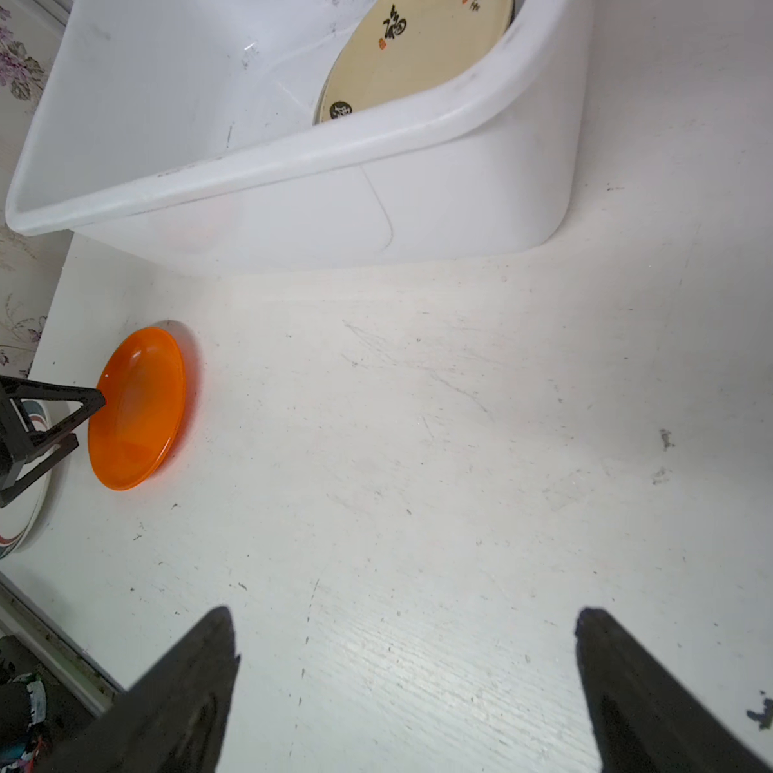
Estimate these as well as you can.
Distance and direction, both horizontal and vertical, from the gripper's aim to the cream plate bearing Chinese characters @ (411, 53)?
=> 0.7 cm right, 14.6 cm up
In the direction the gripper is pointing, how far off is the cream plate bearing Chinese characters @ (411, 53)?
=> About 30.7 cm
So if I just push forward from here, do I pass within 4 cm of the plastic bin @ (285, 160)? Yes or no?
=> No
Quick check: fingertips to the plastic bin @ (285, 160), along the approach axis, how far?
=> About 13.6 cm
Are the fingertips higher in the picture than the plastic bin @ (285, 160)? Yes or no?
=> No
